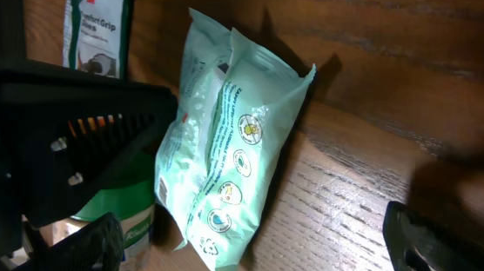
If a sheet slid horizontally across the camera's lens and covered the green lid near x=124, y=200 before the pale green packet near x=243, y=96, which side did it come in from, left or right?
Left.
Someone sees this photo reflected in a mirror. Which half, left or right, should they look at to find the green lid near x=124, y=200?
Right.
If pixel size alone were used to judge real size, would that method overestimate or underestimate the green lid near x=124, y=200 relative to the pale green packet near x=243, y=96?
Underestimate.
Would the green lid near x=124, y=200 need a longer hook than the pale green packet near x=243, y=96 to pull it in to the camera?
Yes.
